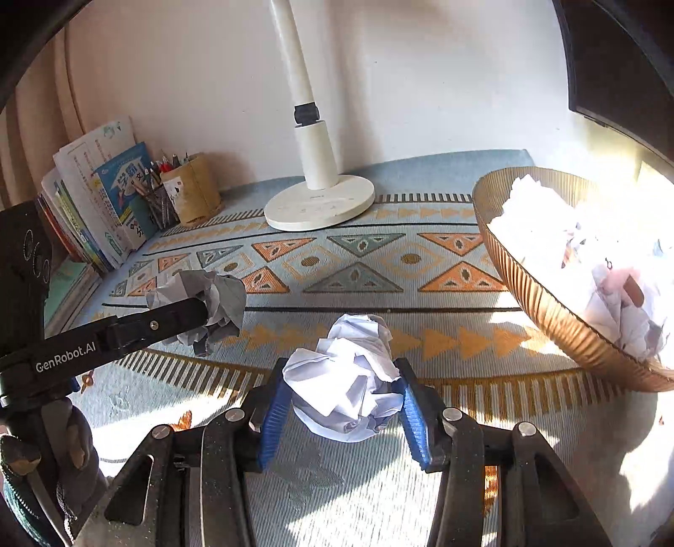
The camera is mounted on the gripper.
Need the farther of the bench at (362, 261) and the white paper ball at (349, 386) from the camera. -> the bench
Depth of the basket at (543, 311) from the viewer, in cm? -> approx. 10 cm
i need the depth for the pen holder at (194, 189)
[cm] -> approx. 37 cm
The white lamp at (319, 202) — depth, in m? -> approx. 0.32 m
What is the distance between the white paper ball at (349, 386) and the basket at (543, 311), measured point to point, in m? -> approx. 0.10 m
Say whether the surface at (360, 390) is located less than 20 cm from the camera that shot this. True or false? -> true
